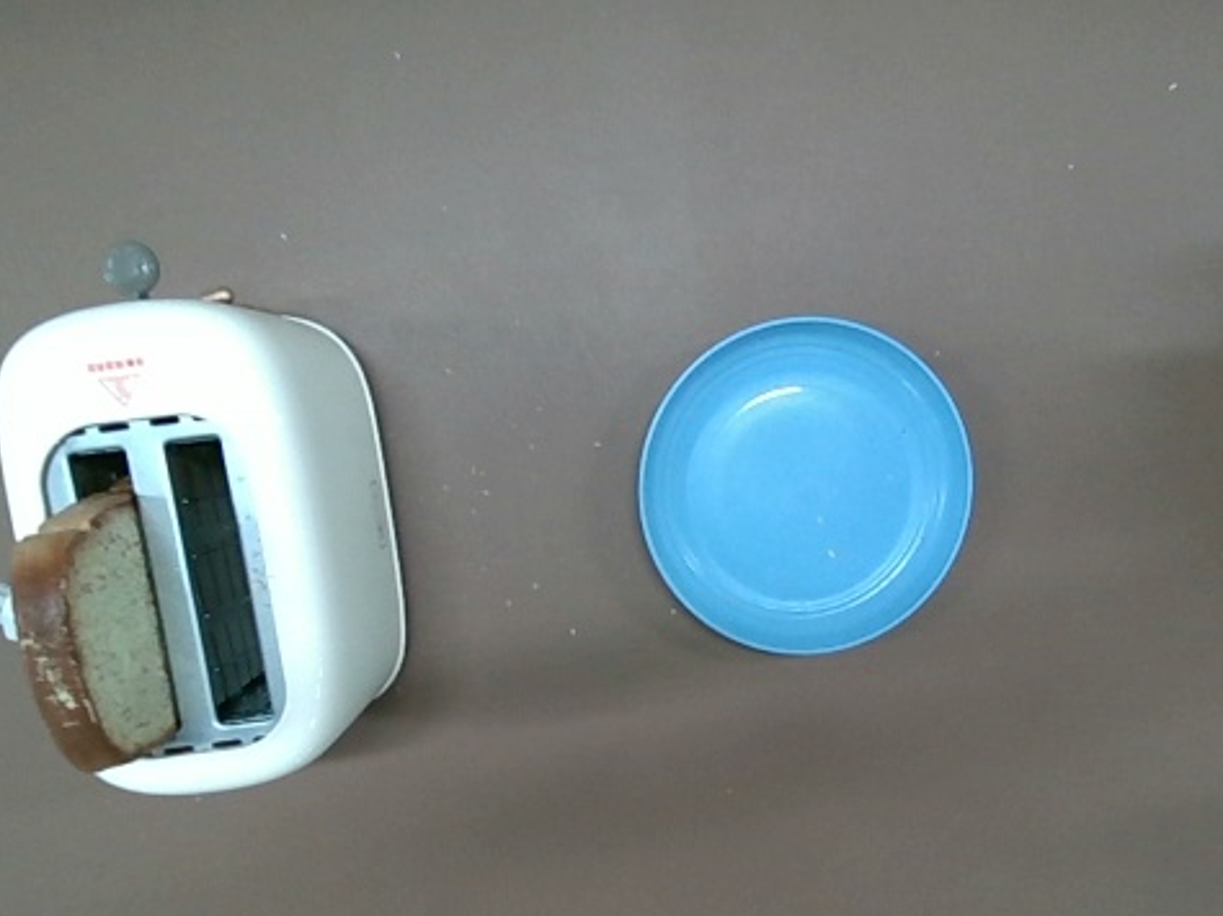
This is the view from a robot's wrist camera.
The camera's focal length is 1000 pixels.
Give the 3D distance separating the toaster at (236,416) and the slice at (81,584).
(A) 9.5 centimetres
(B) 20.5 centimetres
A
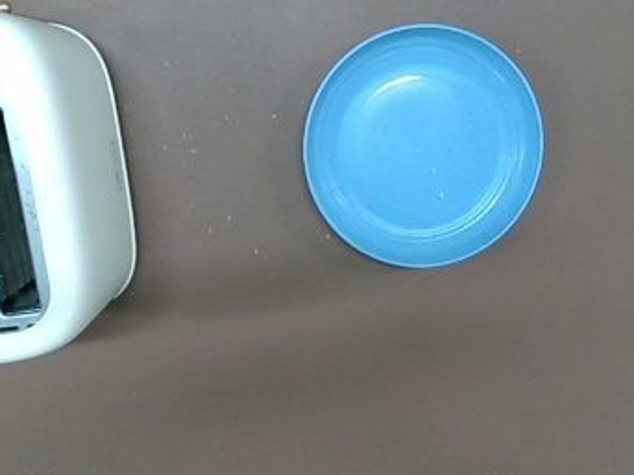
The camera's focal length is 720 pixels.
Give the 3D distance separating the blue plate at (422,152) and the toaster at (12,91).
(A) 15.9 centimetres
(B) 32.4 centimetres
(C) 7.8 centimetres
B
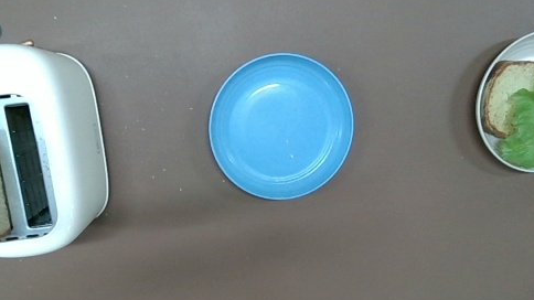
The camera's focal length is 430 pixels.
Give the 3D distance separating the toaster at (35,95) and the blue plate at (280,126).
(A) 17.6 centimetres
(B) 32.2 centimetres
B
